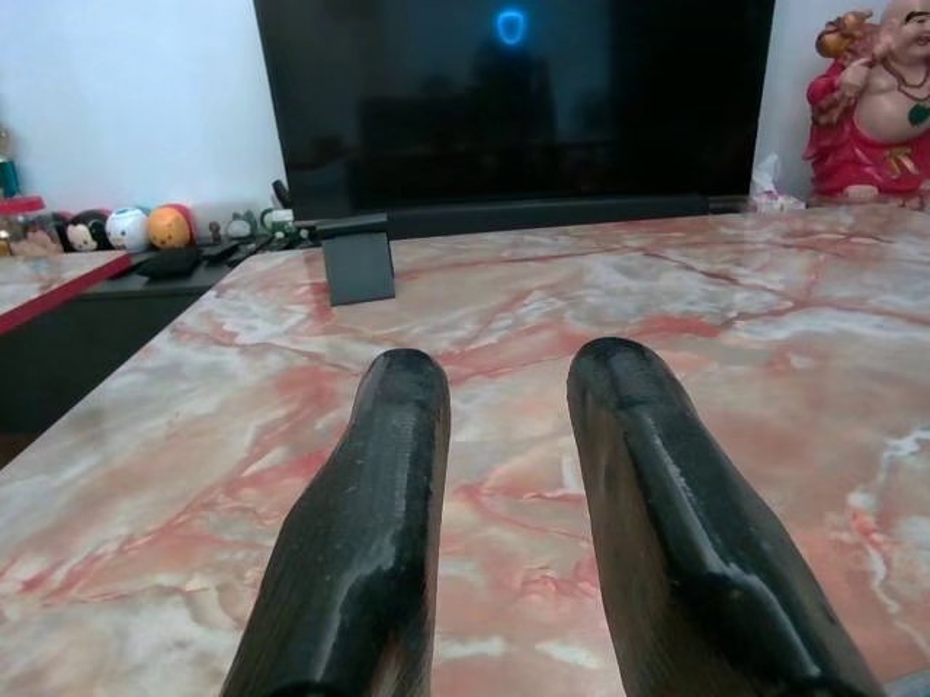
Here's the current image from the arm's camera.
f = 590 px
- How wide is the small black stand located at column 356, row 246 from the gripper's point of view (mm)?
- 63 mm
